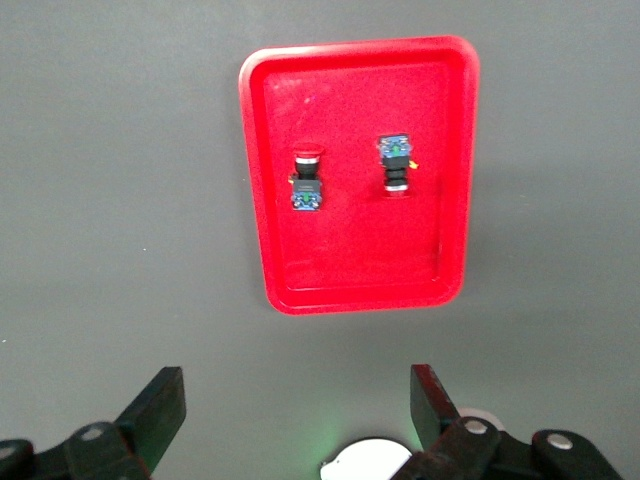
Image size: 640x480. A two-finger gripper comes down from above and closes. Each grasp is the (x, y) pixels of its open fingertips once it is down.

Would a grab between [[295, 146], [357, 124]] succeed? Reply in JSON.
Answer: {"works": false, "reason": "slips"}

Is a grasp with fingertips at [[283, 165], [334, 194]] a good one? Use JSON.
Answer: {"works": true}

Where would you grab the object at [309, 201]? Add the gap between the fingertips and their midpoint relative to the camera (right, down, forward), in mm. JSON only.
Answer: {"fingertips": [[281, 175], [329, 179]], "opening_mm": 60, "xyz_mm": [-22, -84, 483]}

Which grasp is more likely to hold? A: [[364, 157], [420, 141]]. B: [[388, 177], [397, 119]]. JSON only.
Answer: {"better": "A", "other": "finger_hits_object"}

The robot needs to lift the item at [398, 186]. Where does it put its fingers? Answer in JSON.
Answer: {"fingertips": [[372, 168], [421, 158]]}

